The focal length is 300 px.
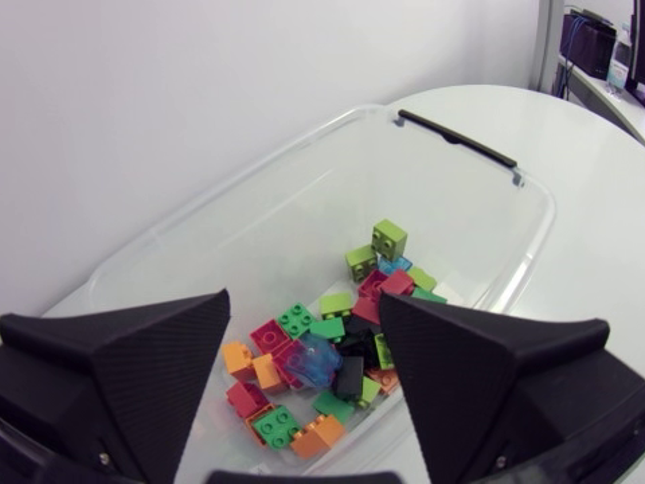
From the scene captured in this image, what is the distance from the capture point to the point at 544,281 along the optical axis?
303 mm

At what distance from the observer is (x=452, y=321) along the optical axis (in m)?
0.060

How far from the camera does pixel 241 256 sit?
23.6 centimetres

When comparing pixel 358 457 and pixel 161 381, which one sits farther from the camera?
pixel 358 457

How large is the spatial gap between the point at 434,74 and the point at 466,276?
0.625 meters

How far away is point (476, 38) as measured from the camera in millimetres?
672

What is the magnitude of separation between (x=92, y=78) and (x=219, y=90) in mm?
187

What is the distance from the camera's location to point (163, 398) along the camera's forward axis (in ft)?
0.198

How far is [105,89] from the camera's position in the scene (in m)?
0.273

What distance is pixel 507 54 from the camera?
83.1 centimetres

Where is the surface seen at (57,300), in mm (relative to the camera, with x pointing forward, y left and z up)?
(377, 460, -115)

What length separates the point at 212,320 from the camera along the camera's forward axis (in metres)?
0.088

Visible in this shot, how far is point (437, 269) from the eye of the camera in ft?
0.958

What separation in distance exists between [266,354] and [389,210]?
0.185m

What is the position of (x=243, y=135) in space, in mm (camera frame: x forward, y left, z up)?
(454, 125, 170)

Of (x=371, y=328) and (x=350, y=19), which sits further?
(x=350, y=19)

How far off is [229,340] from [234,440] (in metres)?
0.105

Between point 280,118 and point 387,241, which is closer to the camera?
point 387,241

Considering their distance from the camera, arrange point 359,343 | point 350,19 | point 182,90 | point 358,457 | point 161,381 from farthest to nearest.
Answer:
point 350,19 > point 182,90 > point 359,343 > point 358,457 > point 161,381

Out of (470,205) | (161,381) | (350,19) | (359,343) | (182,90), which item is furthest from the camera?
(350,19)

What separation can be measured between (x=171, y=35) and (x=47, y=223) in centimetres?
32.0

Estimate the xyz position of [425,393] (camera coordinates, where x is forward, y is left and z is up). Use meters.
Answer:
(0.069, -0.027, -0.039)

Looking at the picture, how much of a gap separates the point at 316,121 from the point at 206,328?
51.1cm
